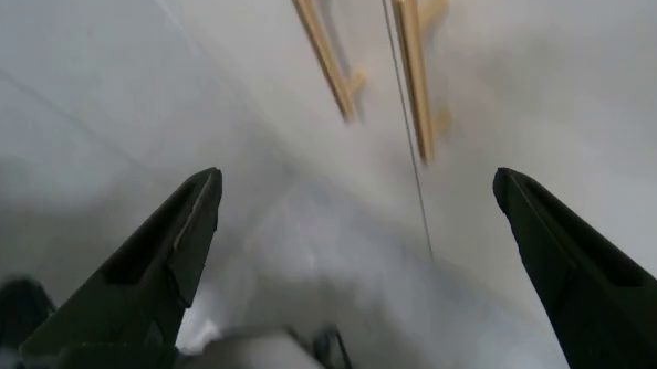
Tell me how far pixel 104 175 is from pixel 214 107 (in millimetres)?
212

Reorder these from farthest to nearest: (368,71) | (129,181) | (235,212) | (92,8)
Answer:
(235,212)
(129,181)
(92,8)
(368,71)

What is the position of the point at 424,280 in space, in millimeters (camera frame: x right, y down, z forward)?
(204, 203, 763)

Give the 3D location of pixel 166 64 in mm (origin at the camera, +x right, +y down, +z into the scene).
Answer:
(-252, -187, 568)

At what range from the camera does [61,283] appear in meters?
0.648

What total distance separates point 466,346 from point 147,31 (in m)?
0.765

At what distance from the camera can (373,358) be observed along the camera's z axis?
75.4cm

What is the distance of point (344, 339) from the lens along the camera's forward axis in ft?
2.601

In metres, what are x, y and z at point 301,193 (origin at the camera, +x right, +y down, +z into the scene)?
(-0.070, 0.025, 0.961)

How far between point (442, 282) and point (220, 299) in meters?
0.583

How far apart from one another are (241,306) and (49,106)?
2.076 ft

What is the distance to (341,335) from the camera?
799 mm

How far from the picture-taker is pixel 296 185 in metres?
0.954

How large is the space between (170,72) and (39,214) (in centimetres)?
29.8

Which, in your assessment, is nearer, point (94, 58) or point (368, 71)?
point (368, 71)

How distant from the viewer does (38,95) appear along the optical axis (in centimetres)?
47.9

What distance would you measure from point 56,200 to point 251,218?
0.412 metres

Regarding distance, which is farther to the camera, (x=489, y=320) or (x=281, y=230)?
(x=281, y=230)

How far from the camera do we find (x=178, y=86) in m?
0.601

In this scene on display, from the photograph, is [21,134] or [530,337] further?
[530,337]

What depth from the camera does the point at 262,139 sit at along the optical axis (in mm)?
791

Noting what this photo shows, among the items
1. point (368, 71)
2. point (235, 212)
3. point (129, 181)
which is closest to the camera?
point (368, 71)

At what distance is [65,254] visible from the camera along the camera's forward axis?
62.6 cm
